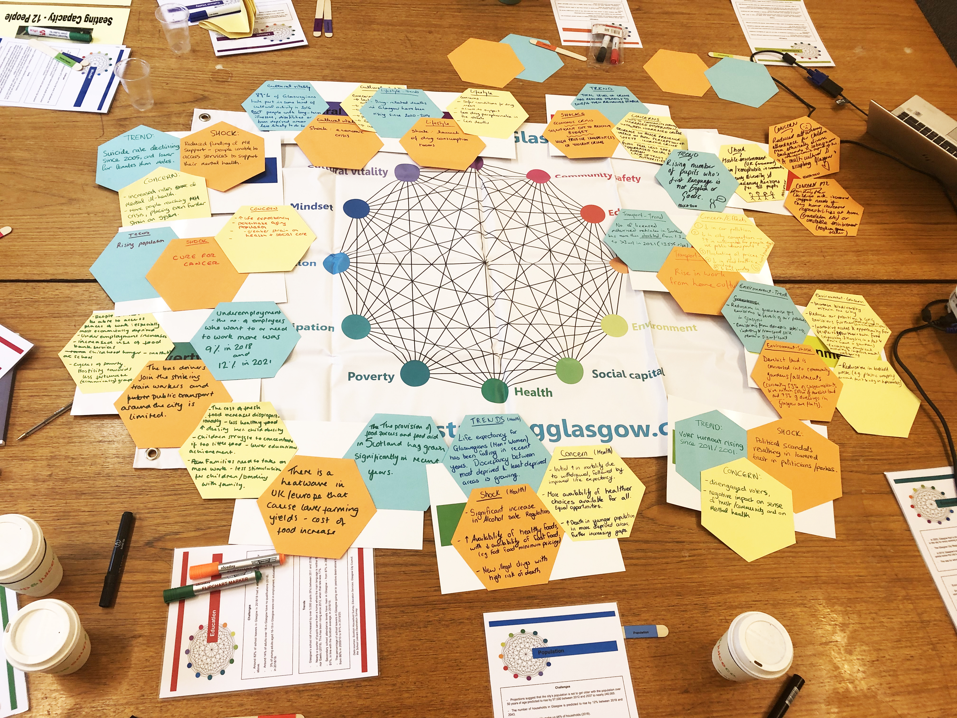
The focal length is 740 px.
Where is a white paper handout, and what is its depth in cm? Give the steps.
Pixel: (271, 624)
Edges: (166, 641), (374, 607)
Size in pixels = √((374 - 166)² + (641 - 607)²) = 211 px
Real size ≈ 28.5 cm
Depth = focal length · real size / size in pixels = 740 · 28.5 / 211 = 100.0 cm
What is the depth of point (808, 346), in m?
1.324
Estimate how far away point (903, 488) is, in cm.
122.0
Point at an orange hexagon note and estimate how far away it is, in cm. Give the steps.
Pixel: (316, 506)
Edges: (266, 527), (365, 486)
Size in pixels = √((365 - 266)² + (527 - 486)²) = 107 px
Real size ≈ 15.5 cm
Depth = focal length · real size / size in pixels = 740 · 15.5 / 107 = 107.2 cm
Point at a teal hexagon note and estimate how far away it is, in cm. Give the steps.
Pixel: (496, 453)
Edges: (448, 451), (550, 455)
Size in pixels = √((550 - 448)² + (455 - 451)²) = 102 px
Real size ≈ 15.9 cm
Depth = focal length · real size / size in pixels = 740 · 15.9 / 102 = 115.4 cm
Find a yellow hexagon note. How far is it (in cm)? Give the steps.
Pixel: (237, 450)
Edges: (189, 476), (284, 424)
Size in pixels = √((284 - 189)² + (476 - 424)²) = 108 px
Real size ≈ 16.1 cm
Depth = focal length · real size / size in pixels = 740 · 16.1 / 108 = 110.3 cm
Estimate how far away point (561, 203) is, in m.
1.441
